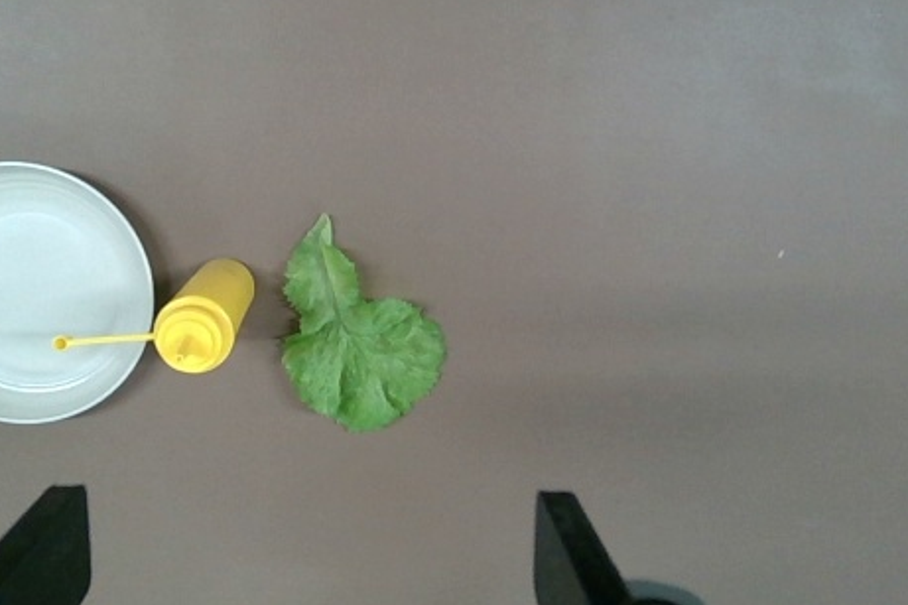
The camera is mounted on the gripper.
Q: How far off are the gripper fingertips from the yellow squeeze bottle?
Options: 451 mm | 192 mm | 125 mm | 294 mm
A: 294 mm
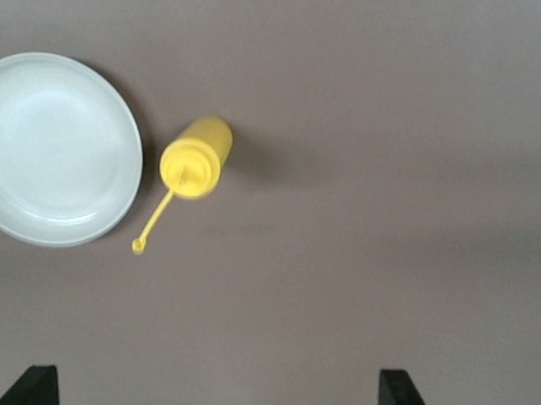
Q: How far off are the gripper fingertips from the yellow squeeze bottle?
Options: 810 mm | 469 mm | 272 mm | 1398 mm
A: 272 mm
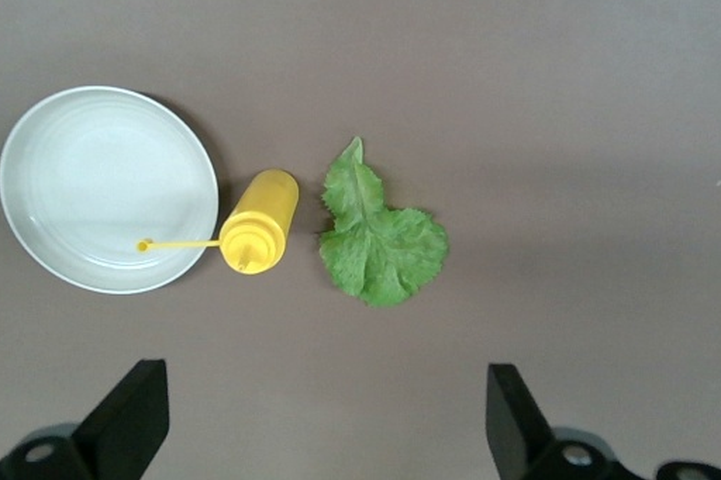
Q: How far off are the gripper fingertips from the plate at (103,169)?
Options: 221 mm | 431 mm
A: 431 mm
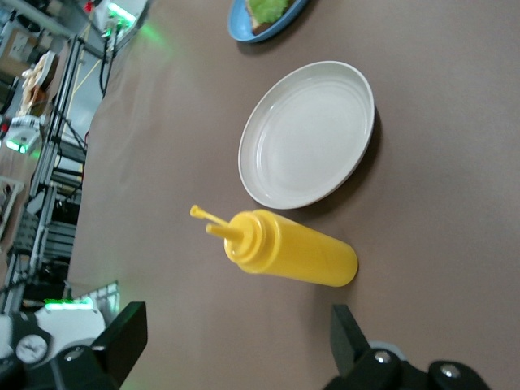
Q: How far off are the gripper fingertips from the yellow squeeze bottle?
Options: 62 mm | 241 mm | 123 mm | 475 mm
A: 62 mm
